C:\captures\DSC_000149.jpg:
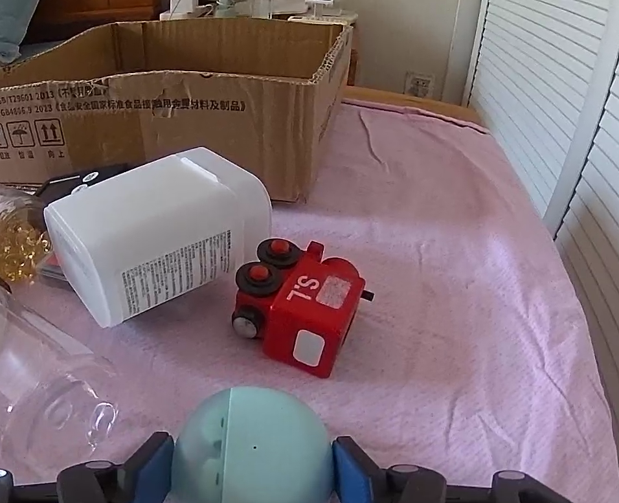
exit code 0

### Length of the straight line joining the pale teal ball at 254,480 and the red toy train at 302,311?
7.8 cm.

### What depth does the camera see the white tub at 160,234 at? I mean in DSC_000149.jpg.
17.7 cm.

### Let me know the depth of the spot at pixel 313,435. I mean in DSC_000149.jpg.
12.6 cm.

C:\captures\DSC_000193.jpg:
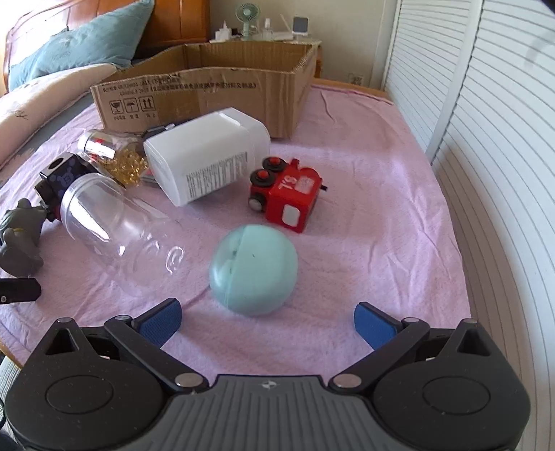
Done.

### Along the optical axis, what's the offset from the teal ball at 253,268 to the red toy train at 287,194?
3.5 cm.

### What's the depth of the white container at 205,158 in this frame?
17.5 cm.

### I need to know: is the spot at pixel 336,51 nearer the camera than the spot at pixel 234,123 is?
No.

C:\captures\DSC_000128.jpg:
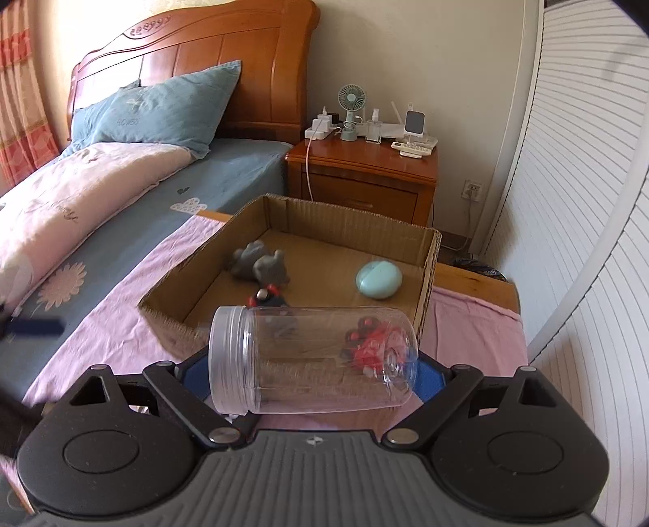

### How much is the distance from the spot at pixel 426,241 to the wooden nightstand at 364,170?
55.0 cm.

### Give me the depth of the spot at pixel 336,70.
97.6 cm.

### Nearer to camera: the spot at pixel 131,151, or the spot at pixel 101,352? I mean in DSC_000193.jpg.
The spot at pixel 101,352.

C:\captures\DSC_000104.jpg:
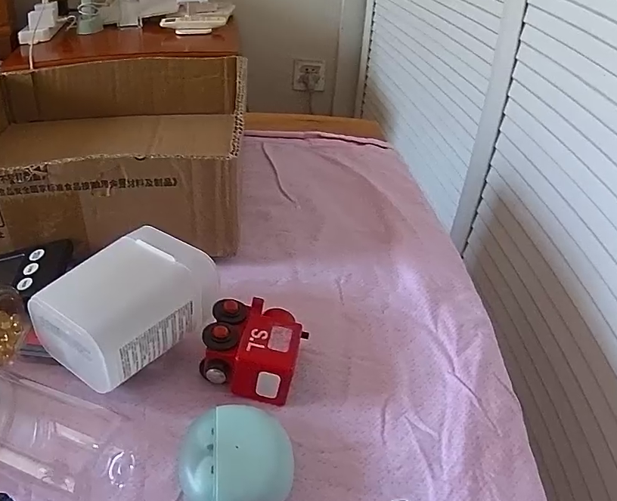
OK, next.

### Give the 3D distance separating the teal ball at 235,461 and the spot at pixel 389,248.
22.1 cm.

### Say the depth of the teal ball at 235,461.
22.5 cm.

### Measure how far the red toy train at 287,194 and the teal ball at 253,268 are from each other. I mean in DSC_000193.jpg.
5.9 cm.

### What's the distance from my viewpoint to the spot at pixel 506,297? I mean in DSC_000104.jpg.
68.4 cm.

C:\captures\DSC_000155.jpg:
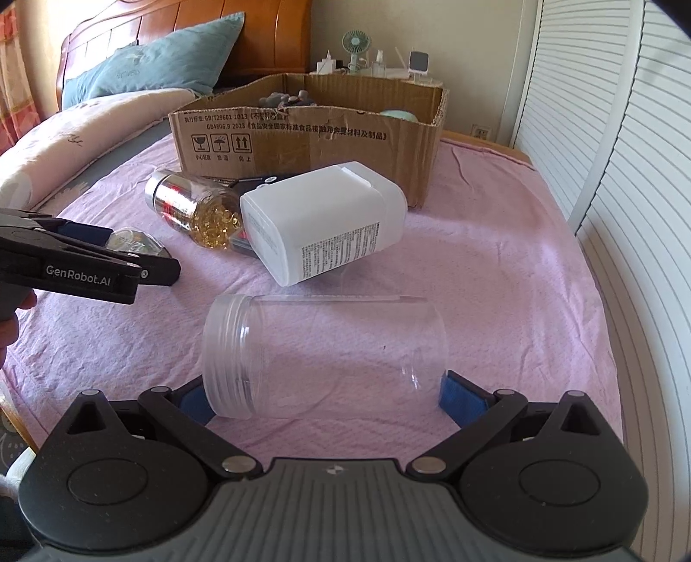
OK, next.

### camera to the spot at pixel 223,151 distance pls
26.6 cm.

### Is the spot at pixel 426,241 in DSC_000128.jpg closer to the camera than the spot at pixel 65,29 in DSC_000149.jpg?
Yes.

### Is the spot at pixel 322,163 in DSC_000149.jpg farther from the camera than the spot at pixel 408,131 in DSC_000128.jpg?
No.

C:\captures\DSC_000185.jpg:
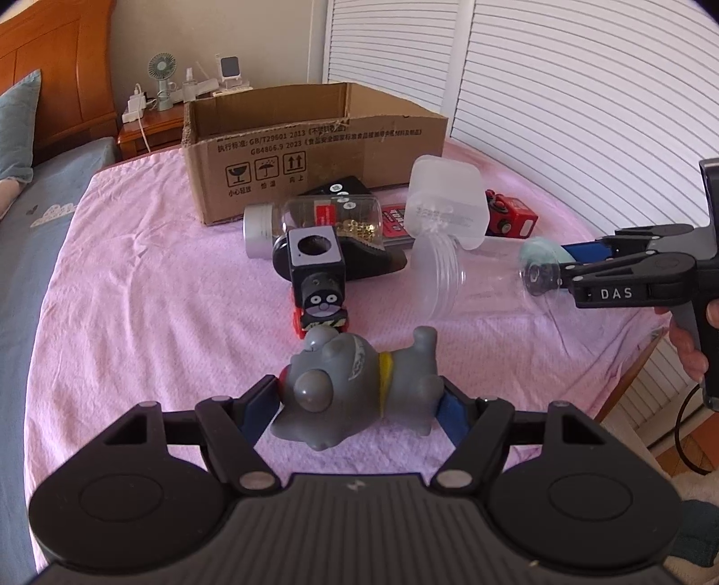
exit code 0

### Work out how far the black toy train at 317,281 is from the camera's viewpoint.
16.3 cm.

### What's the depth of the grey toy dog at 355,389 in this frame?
12.1 cm.

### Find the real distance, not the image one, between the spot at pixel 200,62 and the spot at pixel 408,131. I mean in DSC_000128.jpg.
89.8 cm.

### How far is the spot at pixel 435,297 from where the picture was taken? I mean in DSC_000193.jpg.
15.3 cm.

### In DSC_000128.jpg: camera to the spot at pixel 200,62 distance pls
95.7 cm.

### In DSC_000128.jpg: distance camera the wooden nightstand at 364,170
84.5 cm.

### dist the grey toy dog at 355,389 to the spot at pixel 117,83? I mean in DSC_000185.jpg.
132.5 cm.

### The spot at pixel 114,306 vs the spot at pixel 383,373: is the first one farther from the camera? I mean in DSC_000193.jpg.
Yes.

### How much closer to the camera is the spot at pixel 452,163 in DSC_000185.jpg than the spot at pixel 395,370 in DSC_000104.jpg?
4.5 cm.

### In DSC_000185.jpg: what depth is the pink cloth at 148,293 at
20.6 cm.

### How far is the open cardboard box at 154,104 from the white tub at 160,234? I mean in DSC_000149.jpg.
11.1 cm.

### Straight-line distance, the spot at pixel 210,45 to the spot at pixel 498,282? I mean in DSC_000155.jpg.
120.5 cm.

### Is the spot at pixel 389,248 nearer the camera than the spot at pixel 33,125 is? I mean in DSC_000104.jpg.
Yes.

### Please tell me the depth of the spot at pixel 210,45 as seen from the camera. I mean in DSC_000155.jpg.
81.2 cm.

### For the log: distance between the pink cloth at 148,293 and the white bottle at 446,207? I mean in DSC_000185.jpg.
22.2 cm.

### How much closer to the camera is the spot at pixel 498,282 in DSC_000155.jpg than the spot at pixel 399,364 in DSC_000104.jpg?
11.2 cm.

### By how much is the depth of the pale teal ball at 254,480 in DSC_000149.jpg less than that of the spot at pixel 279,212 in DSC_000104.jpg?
32.9 cm.

